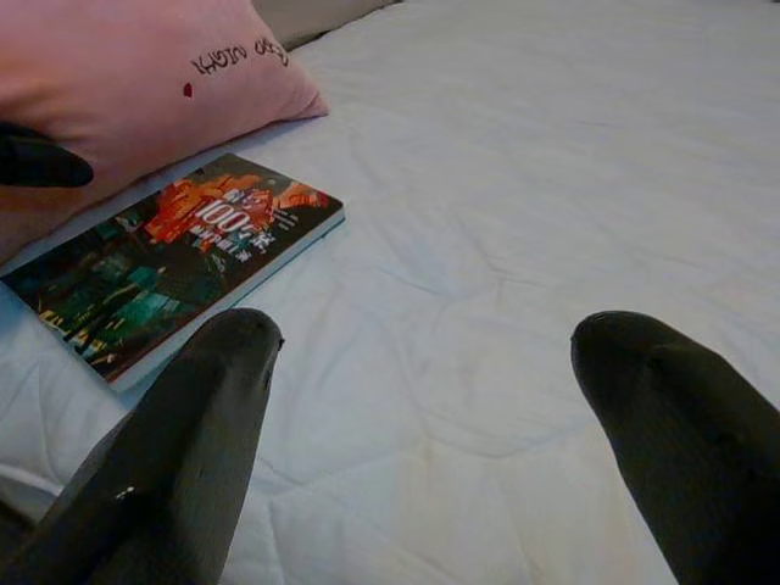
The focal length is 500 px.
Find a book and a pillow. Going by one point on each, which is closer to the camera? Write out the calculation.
Book: at (126, 291), depth ~ 33.0 cm
Pillow: at (137, 84), depth ~ 37.3 cm
Compare the depths: 33.0 < 37.3
Closer: book
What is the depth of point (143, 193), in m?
0.414
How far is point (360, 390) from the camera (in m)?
0.286
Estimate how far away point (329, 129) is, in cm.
50.8
